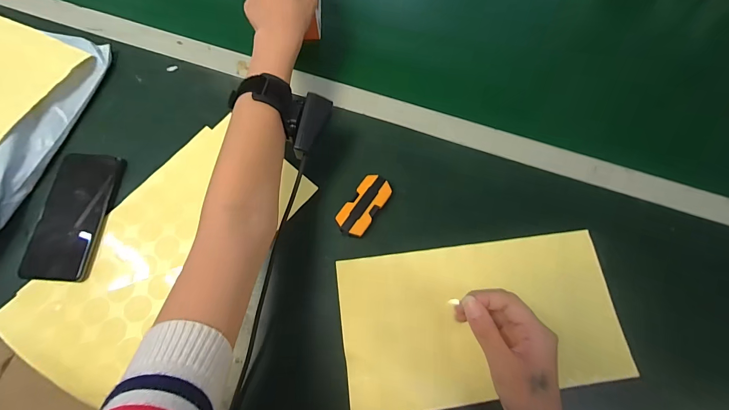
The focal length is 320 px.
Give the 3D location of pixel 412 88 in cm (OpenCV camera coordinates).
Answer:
(12.1, -29.0, 81.0)

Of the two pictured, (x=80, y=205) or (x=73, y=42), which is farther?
(x=73, y=42)

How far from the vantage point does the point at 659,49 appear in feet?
2.325

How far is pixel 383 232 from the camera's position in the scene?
0.408 meters

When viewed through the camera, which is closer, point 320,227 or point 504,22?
point 320,227

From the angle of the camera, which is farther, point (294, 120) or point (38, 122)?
point (38, 122)

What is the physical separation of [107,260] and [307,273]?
23.8cm

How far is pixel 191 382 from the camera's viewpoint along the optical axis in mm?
196

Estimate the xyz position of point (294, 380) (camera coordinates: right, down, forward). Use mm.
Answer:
(-77, 192, 355)

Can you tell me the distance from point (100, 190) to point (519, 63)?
0.803 m

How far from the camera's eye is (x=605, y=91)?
0.802m

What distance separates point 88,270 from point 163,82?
0.270 metres

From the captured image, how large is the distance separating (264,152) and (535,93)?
766 mm

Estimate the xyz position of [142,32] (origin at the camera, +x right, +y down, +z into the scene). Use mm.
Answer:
(-338, -263, 494)

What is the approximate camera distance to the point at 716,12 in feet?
2.001

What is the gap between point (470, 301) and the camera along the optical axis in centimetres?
28.2

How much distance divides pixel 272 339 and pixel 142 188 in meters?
0.252

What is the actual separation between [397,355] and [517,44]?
26.49 inches

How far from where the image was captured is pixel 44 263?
0.372 m

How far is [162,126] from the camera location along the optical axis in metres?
0.455

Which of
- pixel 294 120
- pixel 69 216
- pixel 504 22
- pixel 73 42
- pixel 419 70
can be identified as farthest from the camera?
pixel 419 70

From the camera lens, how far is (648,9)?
0.635 metres

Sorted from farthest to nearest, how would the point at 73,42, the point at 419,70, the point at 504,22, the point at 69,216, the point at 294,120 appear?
the point at 419,70 → the point at 504,22 → the point at 73,42 → the point at 69,216 → the point at 294,120
